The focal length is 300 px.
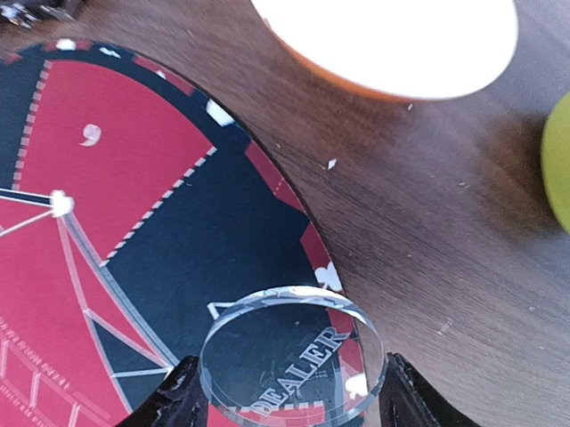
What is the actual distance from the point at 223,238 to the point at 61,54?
165 mm

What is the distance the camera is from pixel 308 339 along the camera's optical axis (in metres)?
0.087

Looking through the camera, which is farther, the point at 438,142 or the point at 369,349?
the point at 438,142

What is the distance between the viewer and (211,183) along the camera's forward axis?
0.459ft

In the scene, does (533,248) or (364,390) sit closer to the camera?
(364,390)

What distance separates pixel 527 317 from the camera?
144 millimetres

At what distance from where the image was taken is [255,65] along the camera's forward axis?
0.143 m

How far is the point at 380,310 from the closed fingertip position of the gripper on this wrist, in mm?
67

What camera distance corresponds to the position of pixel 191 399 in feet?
0.259

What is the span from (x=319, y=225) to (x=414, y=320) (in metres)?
0.072

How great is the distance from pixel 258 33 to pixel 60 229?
15.6 centimetres

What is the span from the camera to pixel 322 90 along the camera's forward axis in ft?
0.470

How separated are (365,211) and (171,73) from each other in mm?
123

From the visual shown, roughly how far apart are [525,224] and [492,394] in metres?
0.114

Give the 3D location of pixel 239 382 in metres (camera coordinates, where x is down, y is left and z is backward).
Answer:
(0.056, 0.016, -0.087)

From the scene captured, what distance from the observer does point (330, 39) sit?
0.294ft

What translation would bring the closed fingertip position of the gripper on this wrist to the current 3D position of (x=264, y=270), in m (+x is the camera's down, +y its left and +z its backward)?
(-0.027, 0.013, -0.047)

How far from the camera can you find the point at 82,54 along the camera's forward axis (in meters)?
0.140

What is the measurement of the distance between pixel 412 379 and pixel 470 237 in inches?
4.00

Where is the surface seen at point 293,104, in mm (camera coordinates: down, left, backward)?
(-53, -2, -143)

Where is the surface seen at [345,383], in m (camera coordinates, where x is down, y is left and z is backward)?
(0.057, -0.018, -0.087)

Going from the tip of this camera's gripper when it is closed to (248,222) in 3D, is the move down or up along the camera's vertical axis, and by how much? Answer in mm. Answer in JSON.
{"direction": "up", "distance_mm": 49}

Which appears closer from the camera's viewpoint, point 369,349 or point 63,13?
point 369,349

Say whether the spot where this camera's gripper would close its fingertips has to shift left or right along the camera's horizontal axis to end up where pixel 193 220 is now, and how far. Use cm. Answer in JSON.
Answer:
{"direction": "left", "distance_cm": 4.7}

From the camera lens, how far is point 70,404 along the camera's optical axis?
13.7cm
